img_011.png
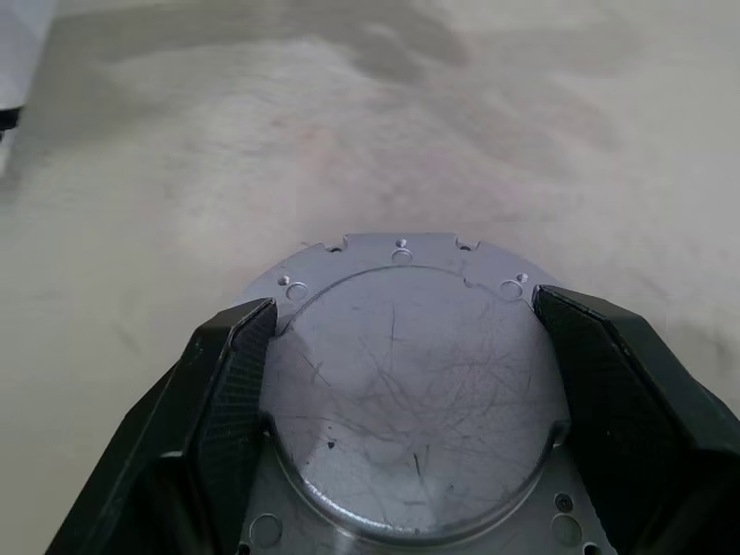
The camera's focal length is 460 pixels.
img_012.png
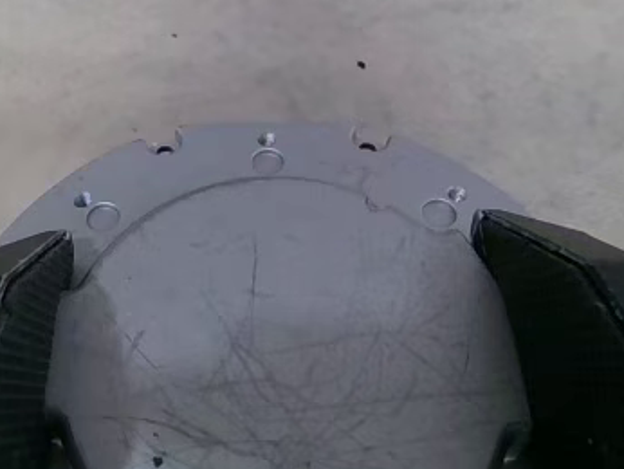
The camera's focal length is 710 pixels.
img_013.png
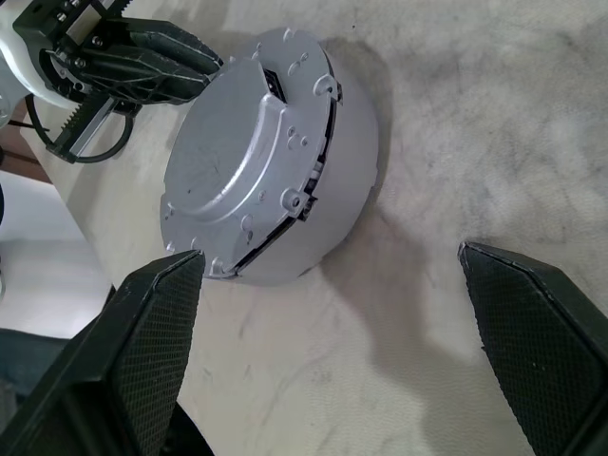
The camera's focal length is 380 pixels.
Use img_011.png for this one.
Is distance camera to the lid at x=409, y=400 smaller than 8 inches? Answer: Yes.
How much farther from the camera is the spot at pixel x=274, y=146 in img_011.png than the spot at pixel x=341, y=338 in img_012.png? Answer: 3.8 inches.
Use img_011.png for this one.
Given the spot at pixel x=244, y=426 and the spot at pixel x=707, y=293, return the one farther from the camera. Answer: The spot at pixel x=707, y=293.
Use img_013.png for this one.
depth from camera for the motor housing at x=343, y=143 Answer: 4.4 inches.
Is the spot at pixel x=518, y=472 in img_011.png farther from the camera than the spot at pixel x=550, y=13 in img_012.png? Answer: No.
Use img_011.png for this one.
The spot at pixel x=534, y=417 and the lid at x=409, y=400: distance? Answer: 0.9 inches.
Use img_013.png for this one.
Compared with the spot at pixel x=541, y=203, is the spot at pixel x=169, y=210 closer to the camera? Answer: No.
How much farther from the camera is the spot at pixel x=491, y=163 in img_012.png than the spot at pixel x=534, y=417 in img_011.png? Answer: 2.7 inches.
